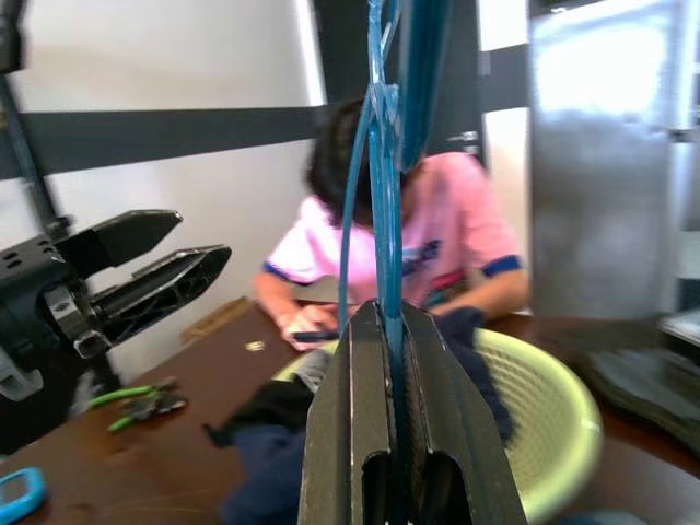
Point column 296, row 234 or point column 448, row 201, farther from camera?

point column 296, row 234

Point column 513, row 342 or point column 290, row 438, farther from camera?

point column 513, row 342

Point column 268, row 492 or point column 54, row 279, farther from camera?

point column 268, row 492

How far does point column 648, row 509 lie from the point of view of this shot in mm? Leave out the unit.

363

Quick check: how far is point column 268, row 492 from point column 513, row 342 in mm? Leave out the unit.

285

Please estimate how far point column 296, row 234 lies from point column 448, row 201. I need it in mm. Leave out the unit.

339

